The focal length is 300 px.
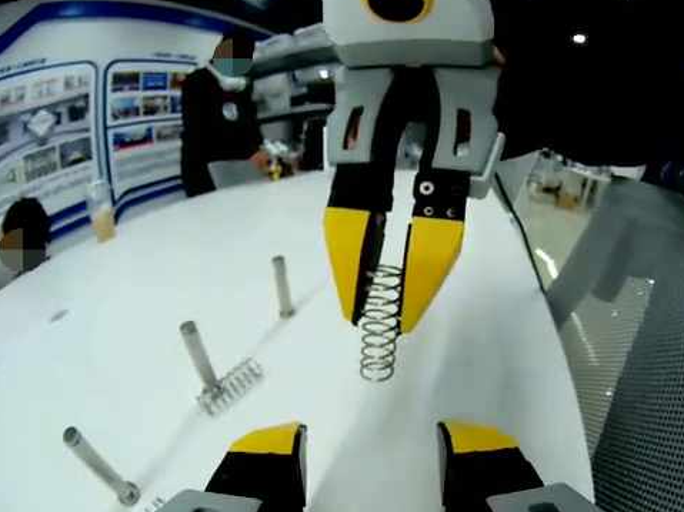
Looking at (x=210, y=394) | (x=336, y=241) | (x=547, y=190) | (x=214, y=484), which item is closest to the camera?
(x=214, y=484)

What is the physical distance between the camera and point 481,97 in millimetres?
113

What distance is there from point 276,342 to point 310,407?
7.8cm

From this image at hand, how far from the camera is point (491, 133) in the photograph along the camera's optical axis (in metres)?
0.11

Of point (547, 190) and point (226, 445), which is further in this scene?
point (547, 190)

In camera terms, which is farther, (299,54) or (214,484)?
(299,54)

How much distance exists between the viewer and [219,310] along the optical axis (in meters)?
0.30

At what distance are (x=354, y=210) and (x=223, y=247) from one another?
424 mm

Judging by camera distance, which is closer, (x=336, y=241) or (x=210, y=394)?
(x=336, y=241)

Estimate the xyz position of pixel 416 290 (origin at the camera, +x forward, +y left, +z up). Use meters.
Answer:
(0.112, -0.028, -0.013)

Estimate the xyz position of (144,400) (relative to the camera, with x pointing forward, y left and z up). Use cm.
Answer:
(17.5, 15.2, -10.3)

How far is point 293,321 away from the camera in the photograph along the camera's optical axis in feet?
0.89

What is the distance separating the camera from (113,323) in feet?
0.91

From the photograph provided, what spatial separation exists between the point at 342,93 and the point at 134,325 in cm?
30.3

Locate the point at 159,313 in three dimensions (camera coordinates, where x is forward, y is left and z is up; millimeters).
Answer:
(295, 209, -59)

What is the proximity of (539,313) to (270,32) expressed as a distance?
3.88 m

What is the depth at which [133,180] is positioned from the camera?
6.083 feet

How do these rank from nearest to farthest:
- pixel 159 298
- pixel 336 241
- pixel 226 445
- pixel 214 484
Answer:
pixel 214 484 → pixel 336 241 → pixel 226 445 → pixel 159 298

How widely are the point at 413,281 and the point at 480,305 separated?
0.658 feet

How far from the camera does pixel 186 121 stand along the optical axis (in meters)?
1.30

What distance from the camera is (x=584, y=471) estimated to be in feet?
0.31

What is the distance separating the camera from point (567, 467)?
10.3 cm

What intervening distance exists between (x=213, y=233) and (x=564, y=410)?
2.060 feet
